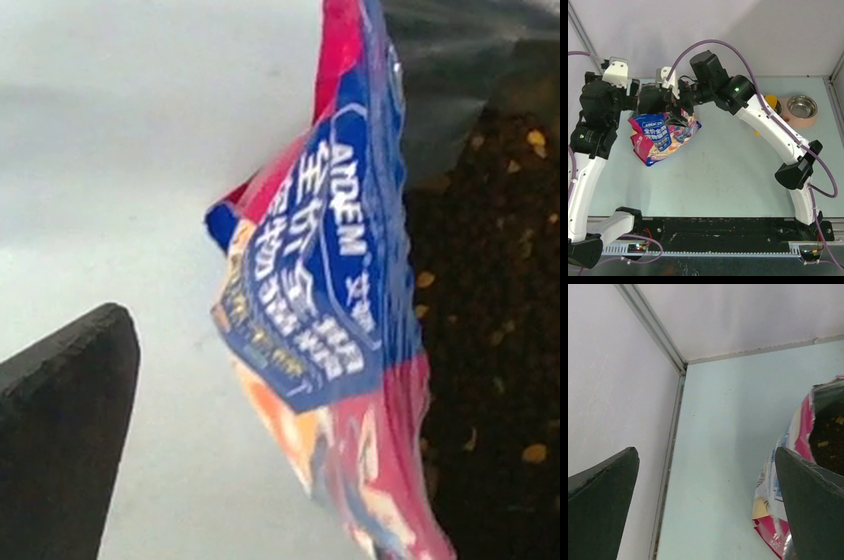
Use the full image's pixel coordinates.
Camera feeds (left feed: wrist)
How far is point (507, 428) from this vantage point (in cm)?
36.7

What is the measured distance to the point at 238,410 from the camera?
0.483m

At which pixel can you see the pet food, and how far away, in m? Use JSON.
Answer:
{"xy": [505, 316], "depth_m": 0.375}

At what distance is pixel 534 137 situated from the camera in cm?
40.5

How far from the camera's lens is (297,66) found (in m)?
0.529

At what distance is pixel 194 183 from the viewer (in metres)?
0.508

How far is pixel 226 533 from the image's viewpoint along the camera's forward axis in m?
0.469

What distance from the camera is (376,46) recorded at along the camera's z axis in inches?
7.73

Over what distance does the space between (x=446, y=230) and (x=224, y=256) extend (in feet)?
0.512

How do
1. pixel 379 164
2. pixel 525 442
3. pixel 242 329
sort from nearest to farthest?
pixel 379 164, pixel 242 329, pixel 525 442

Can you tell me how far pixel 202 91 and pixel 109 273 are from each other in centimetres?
12.4

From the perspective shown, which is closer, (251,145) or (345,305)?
(345,305)

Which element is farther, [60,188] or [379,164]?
[60,188]

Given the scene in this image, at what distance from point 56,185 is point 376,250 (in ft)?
1.100

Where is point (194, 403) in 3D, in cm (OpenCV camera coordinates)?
(-4.6, 6.7, 48.2)

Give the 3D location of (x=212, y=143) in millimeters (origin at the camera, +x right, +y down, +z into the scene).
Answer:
(-40, -83, 515)

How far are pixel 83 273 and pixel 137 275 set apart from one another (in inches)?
1.15

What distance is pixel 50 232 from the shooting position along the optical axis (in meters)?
0.493
